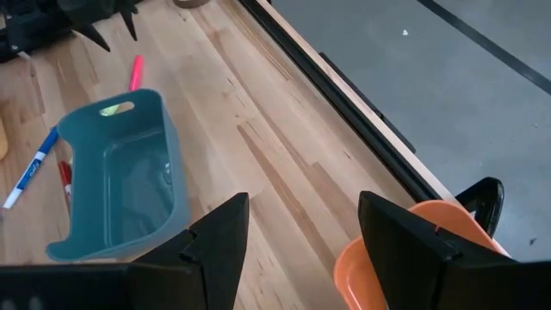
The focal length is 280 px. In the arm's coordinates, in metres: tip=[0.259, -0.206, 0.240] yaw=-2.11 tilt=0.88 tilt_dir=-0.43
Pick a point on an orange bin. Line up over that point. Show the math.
Orange bin: pixel (355, 275)
Going straight down, the gripper lands at: (317, 274)
Offset right in the image ≈ 0.043 m
Offset up in the image ≈ -0.002 m
Image right, in the arm's axes = (cos(yaw), sin(yaw)) = (cos(-2.11), sin(-2.11)) = (-0.513, -0.858)
Image up, in the arm's axes = (-sin(yaw), cos(yaw)) = (0.858, -0.513)
Move = offset right · image right + offset up · image up = 0.043 · (-0.513, -0.858) + (-0.002) · (0.858, -0.513) = (-0.024, -0.036) m
Target = tip + move = (0.259, -0.206) + (-0.024, -0.036) = (0.235, -0.242) m
Distance to move = √((-0.024)² + (-0.036)²) = 0.043 m
Lined up to begin with (within 0.02 m)? 0.043 ≥ 0.02, so no
